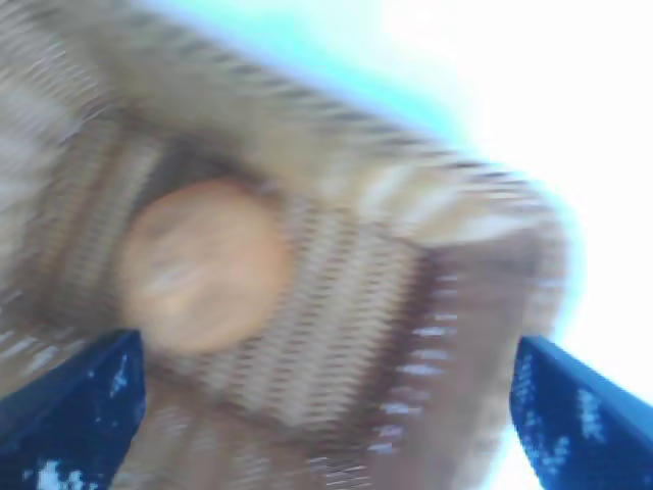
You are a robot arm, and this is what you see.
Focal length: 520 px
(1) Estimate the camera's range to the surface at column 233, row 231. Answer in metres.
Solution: 0.251
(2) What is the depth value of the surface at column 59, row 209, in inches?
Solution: 11.0
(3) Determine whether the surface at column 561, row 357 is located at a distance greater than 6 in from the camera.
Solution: No.
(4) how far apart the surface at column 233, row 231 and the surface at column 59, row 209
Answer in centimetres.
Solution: 10.2
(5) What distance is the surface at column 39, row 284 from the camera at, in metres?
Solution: 0.280
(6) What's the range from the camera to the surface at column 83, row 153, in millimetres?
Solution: 279
